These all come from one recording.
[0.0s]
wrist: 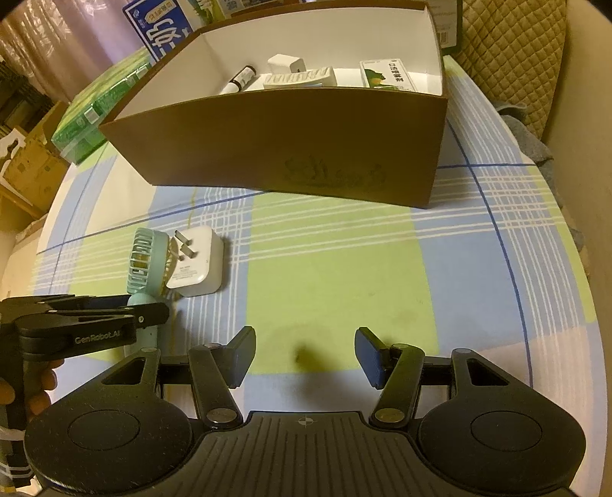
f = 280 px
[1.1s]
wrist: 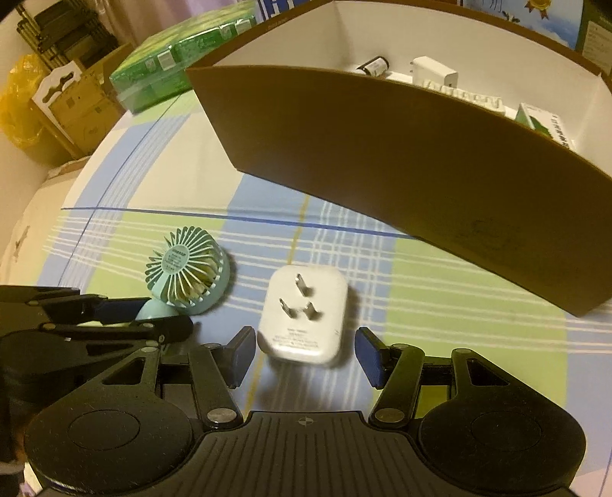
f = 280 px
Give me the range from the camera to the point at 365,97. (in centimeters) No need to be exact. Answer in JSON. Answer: {"estimate_cm": 12}
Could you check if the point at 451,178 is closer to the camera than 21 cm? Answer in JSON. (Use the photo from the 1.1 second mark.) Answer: {"estimate": true}
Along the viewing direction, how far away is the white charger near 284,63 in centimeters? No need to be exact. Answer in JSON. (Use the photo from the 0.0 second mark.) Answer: {"estimate_cm": 32}
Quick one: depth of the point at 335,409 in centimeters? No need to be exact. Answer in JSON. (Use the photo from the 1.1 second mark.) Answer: {"estimate_cm": 16}
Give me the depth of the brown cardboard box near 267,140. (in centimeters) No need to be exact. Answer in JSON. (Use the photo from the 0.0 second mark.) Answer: {"estimate_cm": 21}
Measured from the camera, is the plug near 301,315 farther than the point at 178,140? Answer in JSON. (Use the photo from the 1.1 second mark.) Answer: {"estimate": false}
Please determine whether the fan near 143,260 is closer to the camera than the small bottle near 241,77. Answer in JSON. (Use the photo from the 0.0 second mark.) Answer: {"estimate": true}
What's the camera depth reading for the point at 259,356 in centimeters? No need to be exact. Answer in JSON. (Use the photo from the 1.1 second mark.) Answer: {"estimate_cm": 18}
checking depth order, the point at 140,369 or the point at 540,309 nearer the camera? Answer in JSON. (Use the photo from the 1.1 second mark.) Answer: {"estimate": "point at 140,369"}
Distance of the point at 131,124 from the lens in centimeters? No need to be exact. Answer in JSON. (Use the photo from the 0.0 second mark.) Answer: {"estimate_cm": 22}
